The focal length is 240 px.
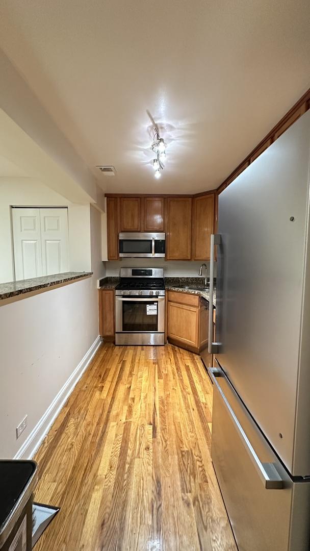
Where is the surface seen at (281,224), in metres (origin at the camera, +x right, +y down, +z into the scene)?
(0.38, -0.15, 0.71)

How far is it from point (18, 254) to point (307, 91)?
3.38m

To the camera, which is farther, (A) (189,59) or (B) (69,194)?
(B) (69,194)

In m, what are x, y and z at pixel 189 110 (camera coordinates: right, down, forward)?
(0.23, -1.10, 1.58)

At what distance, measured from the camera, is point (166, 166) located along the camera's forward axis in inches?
102

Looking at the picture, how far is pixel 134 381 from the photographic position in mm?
2572

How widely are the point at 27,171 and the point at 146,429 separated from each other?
2.28 metres

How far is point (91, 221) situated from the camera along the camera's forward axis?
122 inches

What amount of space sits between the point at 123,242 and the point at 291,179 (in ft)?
10.4

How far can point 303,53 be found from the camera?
114cm

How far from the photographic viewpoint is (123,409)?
6.89 feet

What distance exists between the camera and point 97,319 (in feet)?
11.7

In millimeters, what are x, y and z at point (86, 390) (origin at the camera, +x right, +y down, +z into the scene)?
(-699, 1167, 2414)

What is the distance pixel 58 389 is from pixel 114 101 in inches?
90.0

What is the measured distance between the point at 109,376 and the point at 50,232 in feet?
6.59

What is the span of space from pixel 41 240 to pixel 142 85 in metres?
2.43

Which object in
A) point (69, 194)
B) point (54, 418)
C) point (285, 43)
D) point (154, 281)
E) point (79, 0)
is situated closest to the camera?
point (79, 0)

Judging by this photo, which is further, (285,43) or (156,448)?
(156,448)

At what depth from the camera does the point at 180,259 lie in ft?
12.4

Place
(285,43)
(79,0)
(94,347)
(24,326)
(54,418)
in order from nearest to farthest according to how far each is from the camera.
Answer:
(79,0) → (285,43) → (24,326) → (54,418) → (94,347)

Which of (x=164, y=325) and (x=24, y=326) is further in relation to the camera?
(x=164, y=325)

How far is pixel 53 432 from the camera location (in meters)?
1.81

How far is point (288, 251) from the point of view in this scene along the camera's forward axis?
2.20 ft
